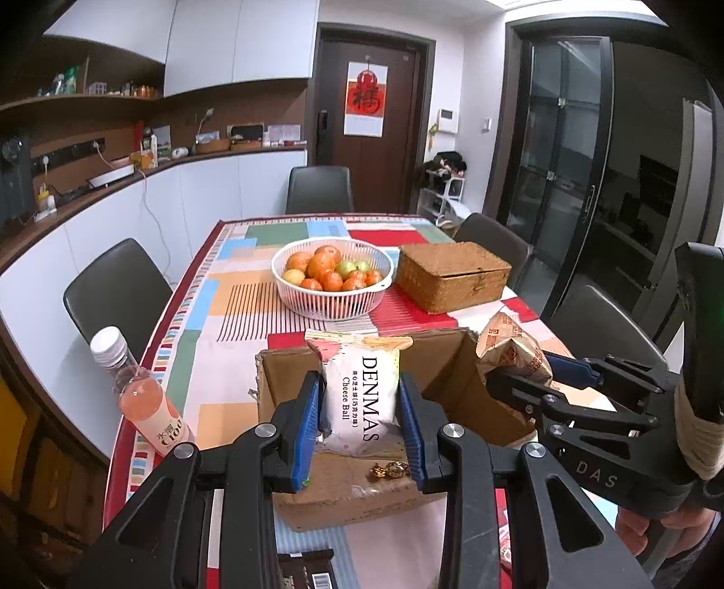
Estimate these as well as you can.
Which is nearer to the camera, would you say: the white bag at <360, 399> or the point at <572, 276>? the white bag at <360, 399>
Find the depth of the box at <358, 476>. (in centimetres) 29.1 cm
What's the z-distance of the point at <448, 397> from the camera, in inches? 13.9 in
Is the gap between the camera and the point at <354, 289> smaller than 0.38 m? no
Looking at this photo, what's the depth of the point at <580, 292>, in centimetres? 57.6 cm
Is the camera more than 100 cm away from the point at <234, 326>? no
